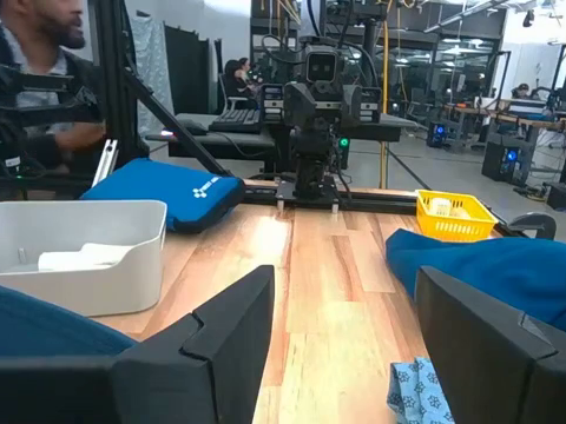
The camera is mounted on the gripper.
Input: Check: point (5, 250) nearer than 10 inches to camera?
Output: No
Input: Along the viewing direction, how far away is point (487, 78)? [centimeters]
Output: 475.2 centimeters
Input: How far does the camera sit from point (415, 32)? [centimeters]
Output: 489.4 centimeters
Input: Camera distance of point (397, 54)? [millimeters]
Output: 4875 millimeters
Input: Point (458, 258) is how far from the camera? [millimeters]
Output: 451 millimeters
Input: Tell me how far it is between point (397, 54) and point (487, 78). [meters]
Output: 1.213 meters
